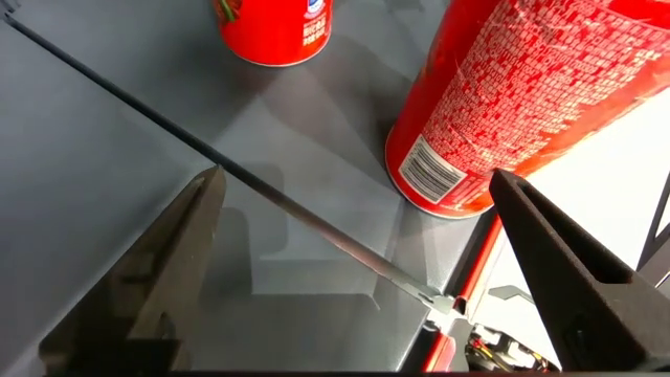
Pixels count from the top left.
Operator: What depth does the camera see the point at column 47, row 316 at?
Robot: 14.6 cm
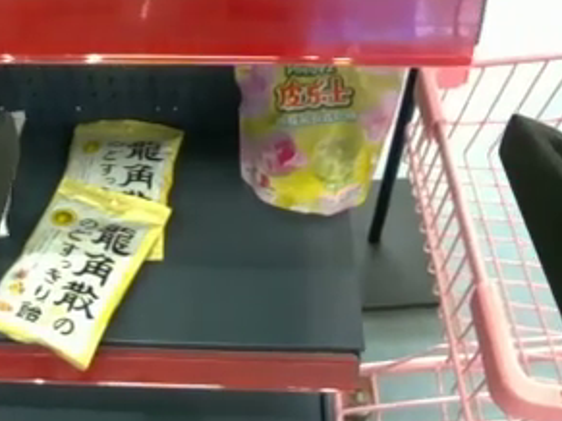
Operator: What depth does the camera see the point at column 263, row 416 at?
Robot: 96.8 cm
